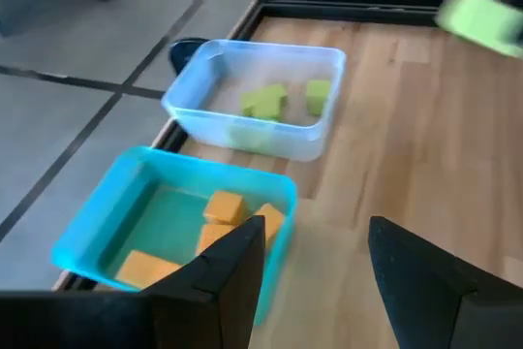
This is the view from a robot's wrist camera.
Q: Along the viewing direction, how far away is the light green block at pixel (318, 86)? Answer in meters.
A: 0.391 m.
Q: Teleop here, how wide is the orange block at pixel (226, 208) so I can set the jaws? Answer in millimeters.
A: 38 mm.
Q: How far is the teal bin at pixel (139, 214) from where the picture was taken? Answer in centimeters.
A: 34.3 cm.
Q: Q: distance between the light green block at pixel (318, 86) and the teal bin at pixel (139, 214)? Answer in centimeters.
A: 25.6 cm.
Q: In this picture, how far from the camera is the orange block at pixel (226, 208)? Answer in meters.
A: 0.302 m.
